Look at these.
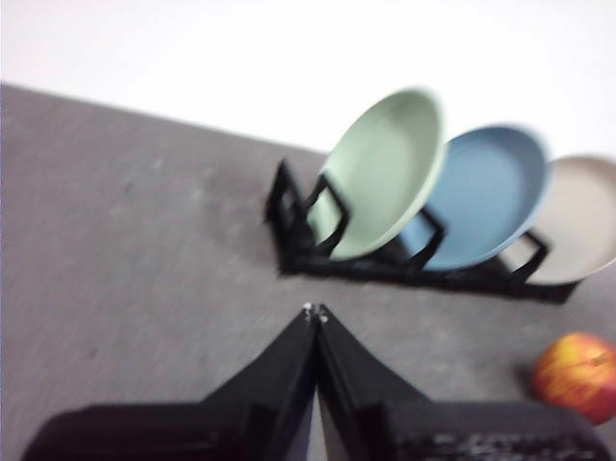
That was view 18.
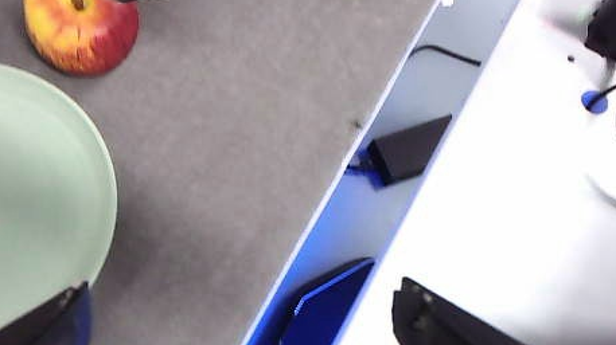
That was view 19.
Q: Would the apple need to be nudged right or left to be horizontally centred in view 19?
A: right
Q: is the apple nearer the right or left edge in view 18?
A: right
